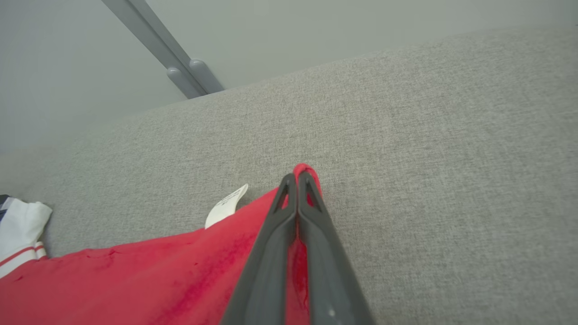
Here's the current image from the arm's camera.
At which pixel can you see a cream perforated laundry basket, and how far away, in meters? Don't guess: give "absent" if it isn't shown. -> absent
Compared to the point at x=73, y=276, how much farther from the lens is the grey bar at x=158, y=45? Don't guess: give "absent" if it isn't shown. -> 0.336 metres
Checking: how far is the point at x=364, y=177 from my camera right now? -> 0.153 metres
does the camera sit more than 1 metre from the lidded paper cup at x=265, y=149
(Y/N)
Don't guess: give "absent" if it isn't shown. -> absent
